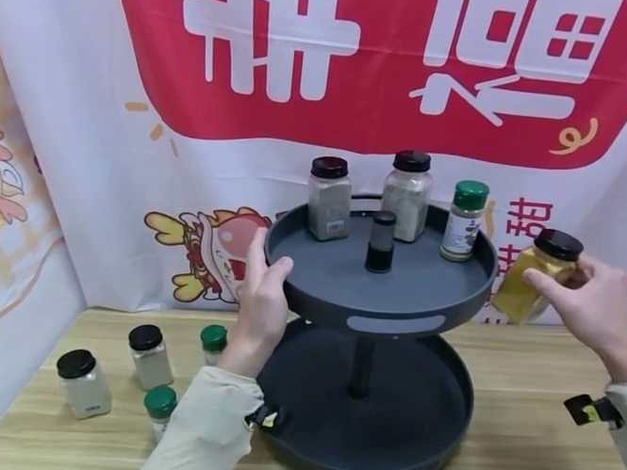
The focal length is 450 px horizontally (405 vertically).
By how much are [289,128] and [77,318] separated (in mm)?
544

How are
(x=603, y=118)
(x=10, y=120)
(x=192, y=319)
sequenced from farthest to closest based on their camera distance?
(x=192, y=319) → (x=10, y=120) → (x=603, y=118)

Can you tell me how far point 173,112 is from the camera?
24.75 inches

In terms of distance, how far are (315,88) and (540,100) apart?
30.0 centimetres

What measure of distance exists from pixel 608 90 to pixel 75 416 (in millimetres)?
861

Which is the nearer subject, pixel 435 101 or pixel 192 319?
pixel 435 101

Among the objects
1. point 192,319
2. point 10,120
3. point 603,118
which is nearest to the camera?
point 603,118

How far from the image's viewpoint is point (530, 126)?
619mm

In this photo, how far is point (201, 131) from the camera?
642 mm

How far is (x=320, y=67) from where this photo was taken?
58.2 centimetres

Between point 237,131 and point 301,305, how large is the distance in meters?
0.333

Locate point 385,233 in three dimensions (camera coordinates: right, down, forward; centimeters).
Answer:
(7.8, -0.2, 48.5)

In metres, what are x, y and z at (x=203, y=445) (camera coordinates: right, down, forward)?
(-0.090, 0.192, 0.373)

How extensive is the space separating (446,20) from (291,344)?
1.817ft

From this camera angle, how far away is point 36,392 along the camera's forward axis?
671 mm

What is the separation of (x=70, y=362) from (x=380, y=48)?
1.954 feet

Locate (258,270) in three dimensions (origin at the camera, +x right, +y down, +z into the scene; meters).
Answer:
(-0.053, 0.038, 0.438)

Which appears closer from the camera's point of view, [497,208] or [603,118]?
[603,118]

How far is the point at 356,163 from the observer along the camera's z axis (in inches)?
25.85

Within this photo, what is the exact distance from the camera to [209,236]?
0.757 m

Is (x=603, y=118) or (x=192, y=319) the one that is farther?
(x=192, y=319)

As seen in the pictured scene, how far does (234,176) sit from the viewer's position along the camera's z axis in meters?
0.692

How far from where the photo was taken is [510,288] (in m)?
0.462
